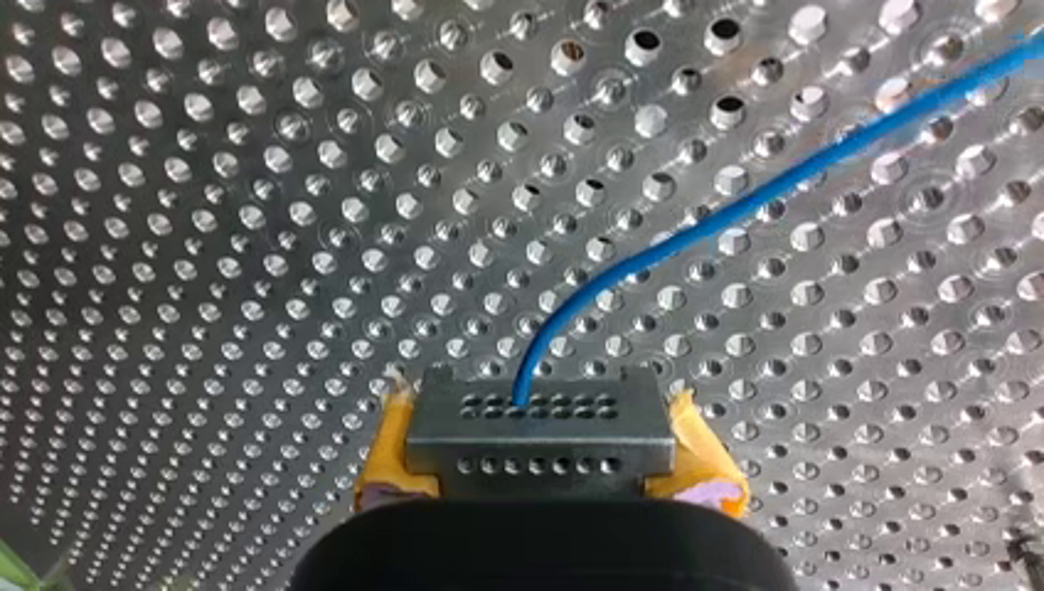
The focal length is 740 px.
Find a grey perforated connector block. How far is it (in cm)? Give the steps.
Position in the image: (574, 446)
Edges: (409, 432), (670, 432)
Size in the image = 670 - 409 = 261 px
Physical size: about 4.3 cm
Distance from the camera = focal length * physical size / size in the image = 740 * 4.3 / 261 = 12.2 cm
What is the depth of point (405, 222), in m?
0.244
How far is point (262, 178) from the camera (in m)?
0.247
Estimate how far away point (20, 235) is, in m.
0.291
